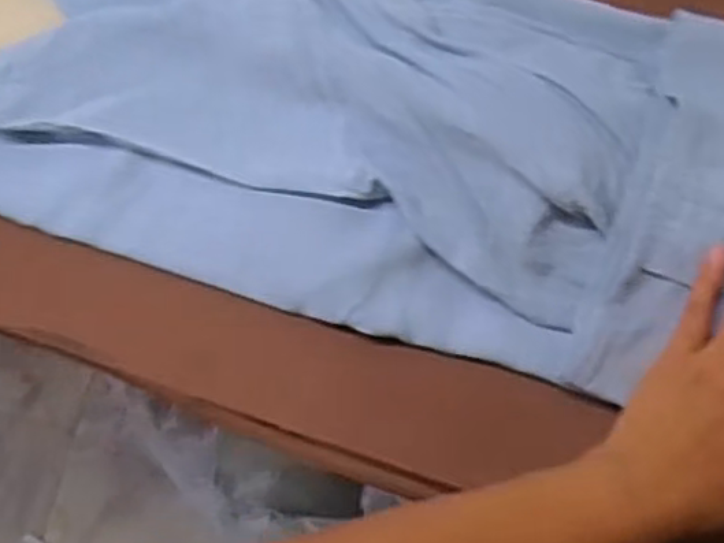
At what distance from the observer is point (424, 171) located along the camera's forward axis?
17.66 inches

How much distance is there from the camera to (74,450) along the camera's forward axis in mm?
1397

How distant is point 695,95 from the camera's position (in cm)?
44.3

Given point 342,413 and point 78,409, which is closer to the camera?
point 342,413

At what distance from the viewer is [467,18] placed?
18.13 inches

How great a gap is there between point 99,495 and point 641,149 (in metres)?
1.162

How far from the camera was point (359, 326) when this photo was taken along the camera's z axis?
46.2 centimetres

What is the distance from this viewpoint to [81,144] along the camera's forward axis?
50.6cm

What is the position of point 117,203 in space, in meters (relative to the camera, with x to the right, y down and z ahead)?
(-0.129, -0.036, 0.495)

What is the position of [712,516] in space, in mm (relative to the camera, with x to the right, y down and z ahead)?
(154, 108, 379)

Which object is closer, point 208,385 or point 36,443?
point 208,385

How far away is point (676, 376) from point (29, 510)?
1208 mm

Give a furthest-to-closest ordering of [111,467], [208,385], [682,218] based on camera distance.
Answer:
1. [111,467]
2. [208,385]
3. [682,218]

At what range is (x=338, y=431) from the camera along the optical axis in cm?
48.4

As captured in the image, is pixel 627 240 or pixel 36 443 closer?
pixel 627 240

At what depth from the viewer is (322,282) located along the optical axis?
1.521 ft

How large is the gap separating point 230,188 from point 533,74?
0.167 metres

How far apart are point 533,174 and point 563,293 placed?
0.205 feet

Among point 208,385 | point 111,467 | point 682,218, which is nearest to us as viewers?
point 682,218

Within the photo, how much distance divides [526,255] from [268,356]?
5.92 inches

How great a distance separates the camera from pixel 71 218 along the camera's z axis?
49.6 cm

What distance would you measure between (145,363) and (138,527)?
995mm

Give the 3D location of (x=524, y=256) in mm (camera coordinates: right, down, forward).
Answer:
(83, -8, 449)
